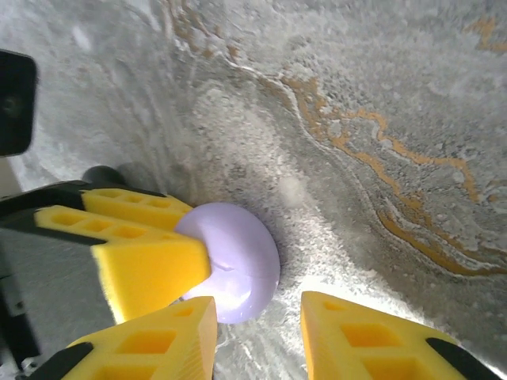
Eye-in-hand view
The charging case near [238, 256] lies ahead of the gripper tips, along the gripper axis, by 2.4 centimetres.
